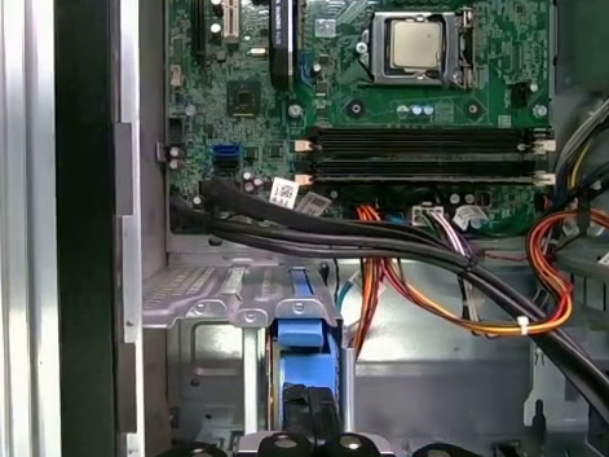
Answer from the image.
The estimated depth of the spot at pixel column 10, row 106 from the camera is 33cm.
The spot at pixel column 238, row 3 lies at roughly 31cm from the camera.
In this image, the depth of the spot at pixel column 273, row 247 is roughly 26cm.
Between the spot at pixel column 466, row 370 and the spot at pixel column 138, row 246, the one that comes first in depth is the spot at pixel column 138, row 246.
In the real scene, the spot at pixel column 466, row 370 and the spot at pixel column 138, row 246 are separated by 26cm, point to point.
